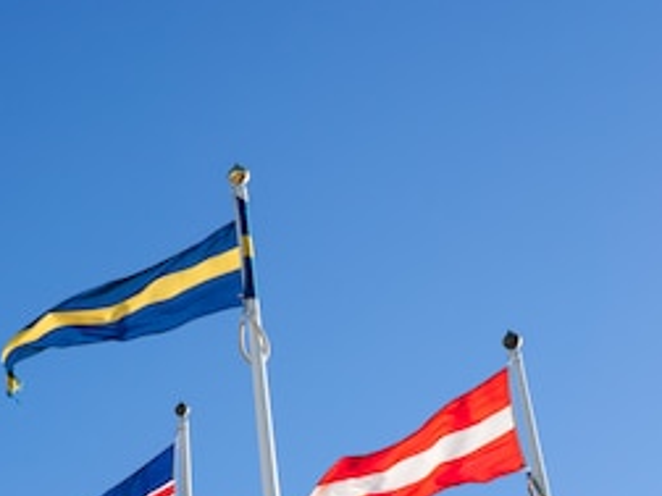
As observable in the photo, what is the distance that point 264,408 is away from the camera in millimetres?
16869

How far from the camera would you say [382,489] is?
19604 mm

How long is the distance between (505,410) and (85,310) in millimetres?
5850

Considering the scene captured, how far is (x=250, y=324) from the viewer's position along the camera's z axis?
17.6m

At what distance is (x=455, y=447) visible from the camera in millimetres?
20056

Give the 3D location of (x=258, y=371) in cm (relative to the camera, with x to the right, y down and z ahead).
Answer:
(-82, 140, 1719)

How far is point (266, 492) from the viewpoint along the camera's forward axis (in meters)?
16.1

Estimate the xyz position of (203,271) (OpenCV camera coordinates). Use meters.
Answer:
(-1.54, 0.28, 18.26)

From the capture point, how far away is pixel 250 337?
17.6 metres

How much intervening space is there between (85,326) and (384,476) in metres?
4.41

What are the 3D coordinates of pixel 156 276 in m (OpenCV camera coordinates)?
(-2.14, 0.35, 18.52)

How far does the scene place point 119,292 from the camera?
18455 millimetres

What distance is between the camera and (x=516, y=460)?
20209 millimetres

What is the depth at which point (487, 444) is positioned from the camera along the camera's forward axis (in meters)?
20.2
